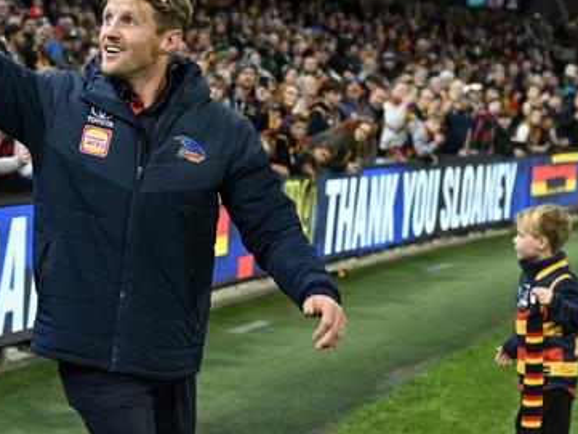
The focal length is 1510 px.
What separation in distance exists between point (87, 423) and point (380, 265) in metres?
13.7

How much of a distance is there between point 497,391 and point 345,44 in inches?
925

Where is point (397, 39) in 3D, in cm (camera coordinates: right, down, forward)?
(268, -438, 3734)

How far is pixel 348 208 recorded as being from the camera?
17.2 m

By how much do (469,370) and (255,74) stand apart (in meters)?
5.39

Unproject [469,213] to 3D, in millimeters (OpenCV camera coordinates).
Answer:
(2541, -46, 21370)

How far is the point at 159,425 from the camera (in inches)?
184

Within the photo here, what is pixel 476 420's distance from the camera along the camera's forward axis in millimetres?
9713

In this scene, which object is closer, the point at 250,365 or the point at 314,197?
the point at 250,365

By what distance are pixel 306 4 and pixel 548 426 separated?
30.3 metres

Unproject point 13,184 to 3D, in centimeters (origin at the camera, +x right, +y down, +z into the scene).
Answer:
(-198, -23, 1084)

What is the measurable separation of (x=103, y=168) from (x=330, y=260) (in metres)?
12.8

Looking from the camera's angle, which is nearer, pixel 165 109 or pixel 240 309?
pixel 165 109

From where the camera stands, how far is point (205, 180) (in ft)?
15.0

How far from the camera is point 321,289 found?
449cm

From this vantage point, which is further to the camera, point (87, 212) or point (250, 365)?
point (250, 365)

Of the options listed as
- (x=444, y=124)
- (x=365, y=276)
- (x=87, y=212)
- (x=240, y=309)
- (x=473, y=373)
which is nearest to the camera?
(x=87, y=212)

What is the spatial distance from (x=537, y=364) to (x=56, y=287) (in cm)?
291

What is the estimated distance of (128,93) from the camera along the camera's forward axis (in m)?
4.57

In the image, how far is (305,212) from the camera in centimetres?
1594

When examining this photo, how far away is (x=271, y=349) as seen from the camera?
39.6 ft

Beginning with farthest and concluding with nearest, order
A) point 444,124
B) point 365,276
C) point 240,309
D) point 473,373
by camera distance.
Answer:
point 444,124, point 365,276, point 240,309, point 473,373

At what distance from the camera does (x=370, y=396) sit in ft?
34.6
